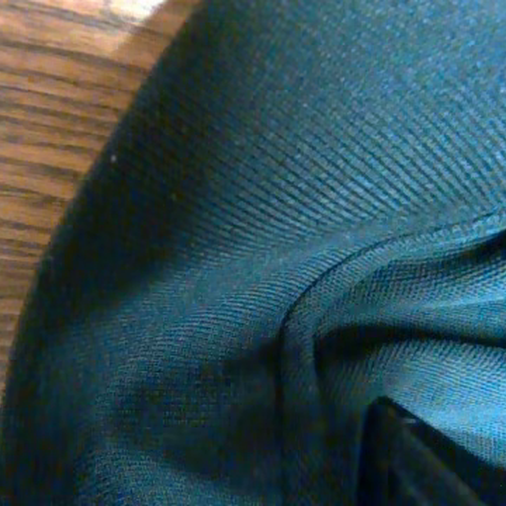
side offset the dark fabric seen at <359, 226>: right: 24 millimeters
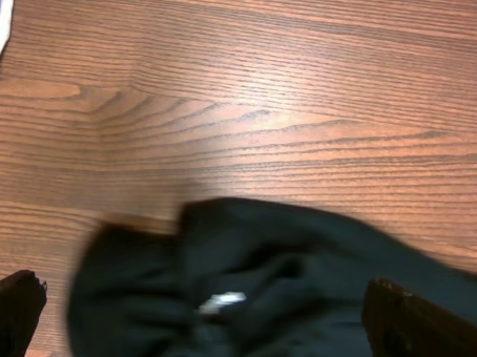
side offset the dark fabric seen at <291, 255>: right: 92 millimeters
